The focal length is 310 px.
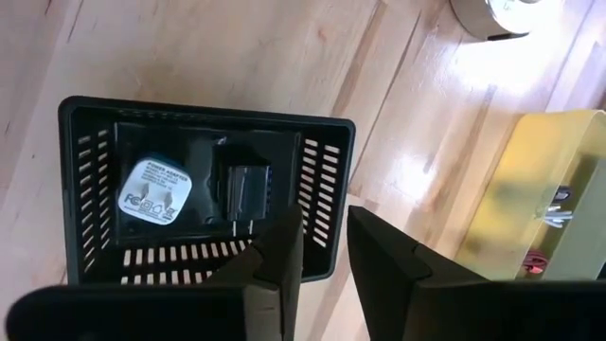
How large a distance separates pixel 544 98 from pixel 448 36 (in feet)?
0.590

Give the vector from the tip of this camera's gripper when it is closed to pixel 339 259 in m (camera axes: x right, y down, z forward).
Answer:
(0.024, 0.065, 0.183)

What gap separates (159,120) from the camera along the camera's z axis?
0.617ft

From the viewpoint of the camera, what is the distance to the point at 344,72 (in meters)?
0.247

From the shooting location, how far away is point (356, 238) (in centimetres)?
9.3

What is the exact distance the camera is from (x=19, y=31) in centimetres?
16.2

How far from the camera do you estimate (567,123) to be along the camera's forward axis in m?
0.306

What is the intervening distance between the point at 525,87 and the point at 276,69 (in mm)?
297

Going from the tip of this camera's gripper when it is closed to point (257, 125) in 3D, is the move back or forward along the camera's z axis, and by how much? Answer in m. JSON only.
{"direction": "forward", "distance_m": 0.103}

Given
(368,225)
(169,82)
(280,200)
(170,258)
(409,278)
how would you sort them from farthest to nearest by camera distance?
(280,200) > (170,258) > (169,82) > (368,225) > (409,278)

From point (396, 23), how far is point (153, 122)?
0.205m

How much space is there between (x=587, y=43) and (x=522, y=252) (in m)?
0.277

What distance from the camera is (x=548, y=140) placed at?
1.039 ft

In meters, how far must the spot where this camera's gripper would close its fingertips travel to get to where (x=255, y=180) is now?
0.111

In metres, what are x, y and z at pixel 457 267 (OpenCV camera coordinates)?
(0.033, 0.021, 0.065)

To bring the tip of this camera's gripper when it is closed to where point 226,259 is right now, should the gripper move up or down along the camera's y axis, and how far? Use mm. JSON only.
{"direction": "down", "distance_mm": 45}

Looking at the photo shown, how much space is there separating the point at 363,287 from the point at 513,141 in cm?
34.8

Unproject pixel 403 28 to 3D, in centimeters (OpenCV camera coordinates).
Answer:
(8.6, -12.1, 26.0)

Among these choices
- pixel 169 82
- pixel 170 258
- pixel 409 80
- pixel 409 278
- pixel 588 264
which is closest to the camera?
pixel 409 278

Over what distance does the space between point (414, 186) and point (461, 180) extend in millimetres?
69

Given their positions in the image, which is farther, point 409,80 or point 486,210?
point 486,210

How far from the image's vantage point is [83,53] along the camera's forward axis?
0.175 metres

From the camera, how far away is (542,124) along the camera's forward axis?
32.8 cm

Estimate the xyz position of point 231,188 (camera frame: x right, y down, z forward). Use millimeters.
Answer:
(-48, 12, 210)

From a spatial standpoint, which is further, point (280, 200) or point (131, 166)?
point (280, 200)

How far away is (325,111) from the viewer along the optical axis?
0.815ft

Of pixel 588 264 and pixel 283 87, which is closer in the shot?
pixel 283 87
